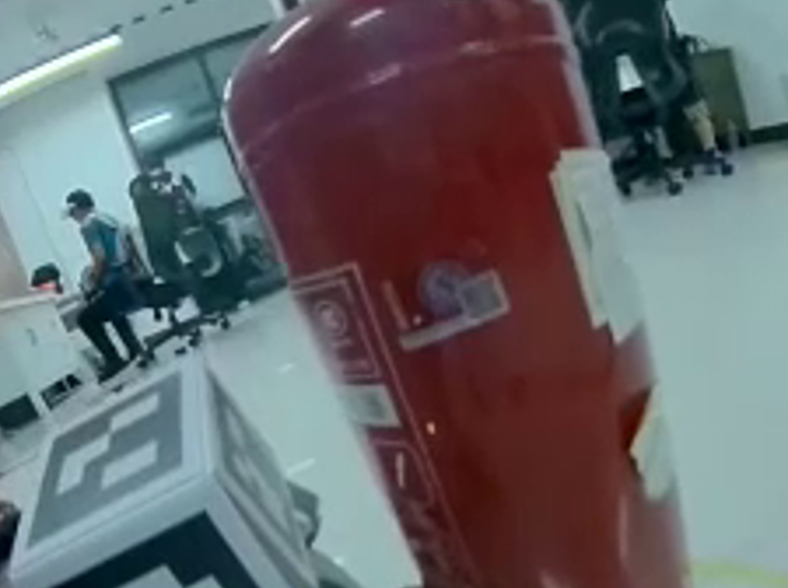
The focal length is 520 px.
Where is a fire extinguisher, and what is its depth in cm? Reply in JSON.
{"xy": [411, 134], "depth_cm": 13.3}
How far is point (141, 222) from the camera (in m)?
3.020
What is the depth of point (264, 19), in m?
4.558
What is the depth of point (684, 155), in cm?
256.5
